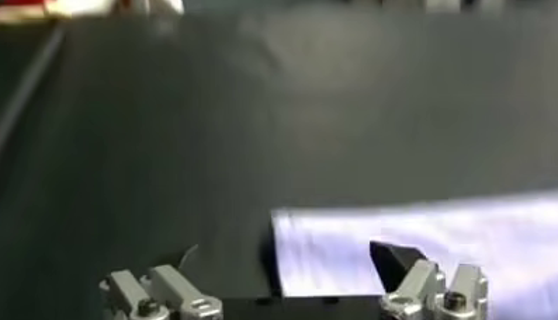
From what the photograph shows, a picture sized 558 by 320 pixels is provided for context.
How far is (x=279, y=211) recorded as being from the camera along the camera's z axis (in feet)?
1.148

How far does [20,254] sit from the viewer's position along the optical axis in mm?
313

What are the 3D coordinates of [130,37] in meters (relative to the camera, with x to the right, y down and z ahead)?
(-0.179, -0.147, 0.544)

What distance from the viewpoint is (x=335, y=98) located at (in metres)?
0.460

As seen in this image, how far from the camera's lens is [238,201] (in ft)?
1.168

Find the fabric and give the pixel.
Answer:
(520, 257)

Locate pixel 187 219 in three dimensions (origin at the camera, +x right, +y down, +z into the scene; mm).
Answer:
(-68, 44, 342)

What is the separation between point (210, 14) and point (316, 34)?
143mm

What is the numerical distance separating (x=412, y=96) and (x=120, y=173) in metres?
0.292

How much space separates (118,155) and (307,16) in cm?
32.2

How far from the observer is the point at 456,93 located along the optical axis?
47.6 centimetres

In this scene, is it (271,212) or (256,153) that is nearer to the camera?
(271,212)

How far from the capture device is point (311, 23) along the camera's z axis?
22.85 inches

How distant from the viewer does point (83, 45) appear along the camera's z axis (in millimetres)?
525

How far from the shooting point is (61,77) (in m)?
0.477

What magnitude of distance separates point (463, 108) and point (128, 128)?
12.65 inches

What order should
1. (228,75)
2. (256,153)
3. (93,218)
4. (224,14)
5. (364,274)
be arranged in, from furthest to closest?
(224,14)
(228,75)
(256,153)
(93,218)
(364,274)

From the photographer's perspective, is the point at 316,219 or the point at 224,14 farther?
the point at 224,14
